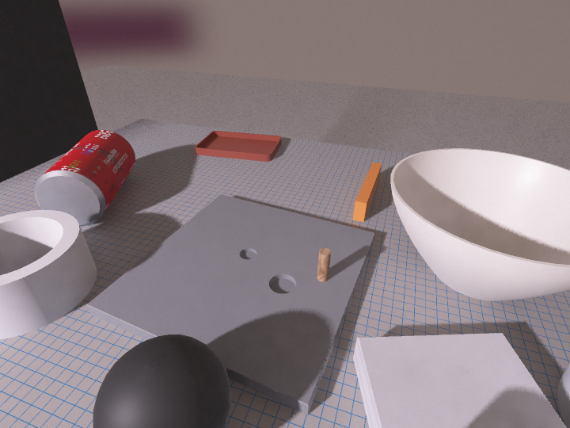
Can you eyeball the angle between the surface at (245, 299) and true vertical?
approx. 90 deg
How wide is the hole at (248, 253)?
approx. 16 mm
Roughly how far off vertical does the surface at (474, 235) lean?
approx. 39 deg
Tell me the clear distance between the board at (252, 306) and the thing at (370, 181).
approx. 29 mm
